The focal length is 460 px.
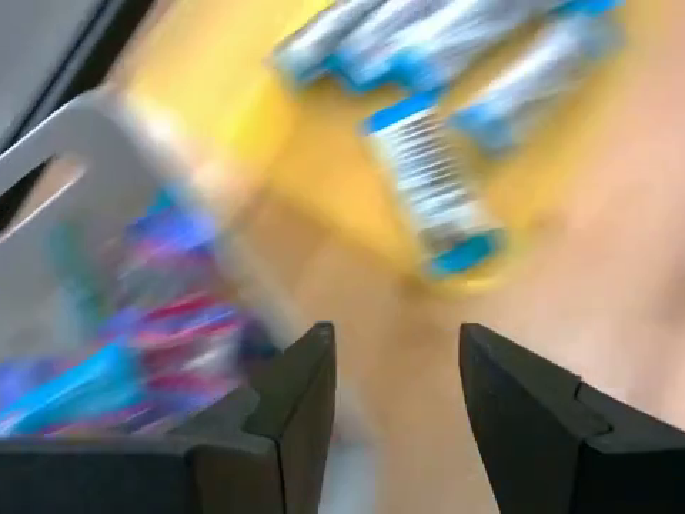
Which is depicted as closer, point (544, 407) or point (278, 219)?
point (544, 407)

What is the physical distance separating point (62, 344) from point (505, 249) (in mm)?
233

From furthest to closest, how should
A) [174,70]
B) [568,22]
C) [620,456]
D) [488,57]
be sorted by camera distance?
[174,70]
[488,57]
[568,22]
[620,456]

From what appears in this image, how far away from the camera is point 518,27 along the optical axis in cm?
23.2

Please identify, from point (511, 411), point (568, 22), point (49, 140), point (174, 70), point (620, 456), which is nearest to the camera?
point (620, 456)

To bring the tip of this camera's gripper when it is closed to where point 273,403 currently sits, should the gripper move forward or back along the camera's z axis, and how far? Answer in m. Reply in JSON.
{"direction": "back", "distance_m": 0.041}

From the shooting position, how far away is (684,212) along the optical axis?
0.678ft

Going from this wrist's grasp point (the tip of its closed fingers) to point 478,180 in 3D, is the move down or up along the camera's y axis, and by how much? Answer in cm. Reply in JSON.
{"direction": "up", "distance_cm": 5.8}

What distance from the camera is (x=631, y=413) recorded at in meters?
0.063

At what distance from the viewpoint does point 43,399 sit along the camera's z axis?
200 mm

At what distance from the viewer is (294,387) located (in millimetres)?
73

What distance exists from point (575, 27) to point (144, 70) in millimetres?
241

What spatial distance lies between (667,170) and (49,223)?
0.296 metres

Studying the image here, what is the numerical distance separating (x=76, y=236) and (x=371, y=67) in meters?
0.172

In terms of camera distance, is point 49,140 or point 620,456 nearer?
point 620,456

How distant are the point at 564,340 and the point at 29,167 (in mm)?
245

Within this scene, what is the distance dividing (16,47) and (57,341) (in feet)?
0.666

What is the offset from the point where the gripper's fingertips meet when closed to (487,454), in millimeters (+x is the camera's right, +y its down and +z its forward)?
(14, 18, -21)

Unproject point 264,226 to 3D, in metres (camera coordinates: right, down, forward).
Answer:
(-0.041, -0.016, 0.248)

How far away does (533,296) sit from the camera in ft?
0.696

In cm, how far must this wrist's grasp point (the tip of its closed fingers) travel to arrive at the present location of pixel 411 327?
11.4

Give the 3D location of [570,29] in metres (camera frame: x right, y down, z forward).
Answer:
(0.108, -0.108, 0.216)

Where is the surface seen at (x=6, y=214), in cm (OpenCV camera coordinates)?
(-19.8, -2.5, 27.6)

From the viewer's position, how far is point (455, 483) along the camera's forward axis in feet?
0.660

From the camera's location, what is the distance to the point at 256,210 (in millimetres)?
251

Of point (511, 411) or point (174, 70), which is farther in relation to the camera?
point (174, 70)

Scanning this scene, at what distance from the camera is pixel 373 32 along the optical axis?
242 mm
